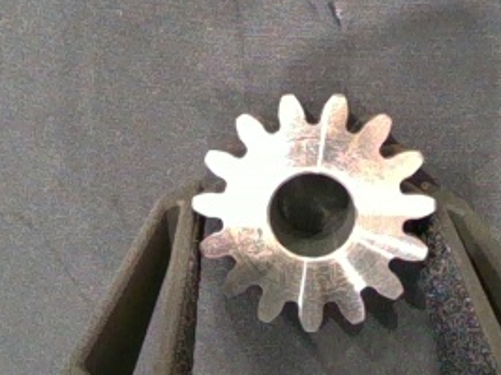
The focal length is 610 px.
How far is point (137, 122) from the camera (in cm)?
12.9
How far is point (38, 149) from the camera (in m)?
0.13
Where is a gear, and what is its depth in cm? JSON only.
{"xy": [314, 207], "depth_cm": 12.3}
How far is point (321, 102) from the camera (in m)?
0.12
